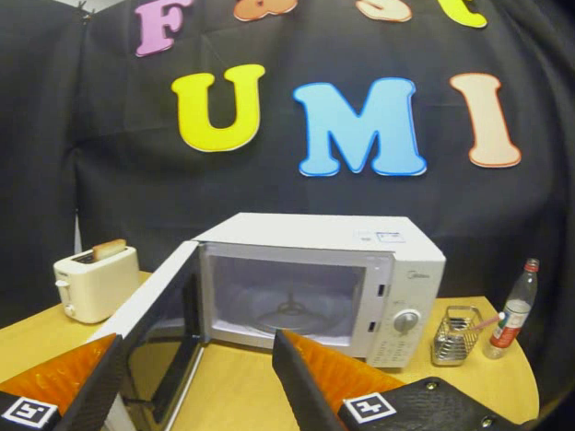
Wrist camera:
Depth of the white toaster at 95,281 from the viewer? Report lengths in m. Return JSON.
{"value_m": 0.529}
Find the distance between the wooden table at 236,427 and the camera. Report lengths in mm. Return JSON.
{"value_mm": 312}
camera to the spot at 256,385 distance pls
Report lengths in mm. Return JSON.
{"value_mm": 407}
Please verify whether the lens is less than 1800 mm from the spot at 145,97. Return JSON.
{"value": true}
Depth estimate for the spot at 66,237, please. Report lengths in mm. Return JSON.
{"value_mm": 897}
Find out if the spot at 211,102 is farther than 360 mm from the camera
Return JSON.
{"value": true}
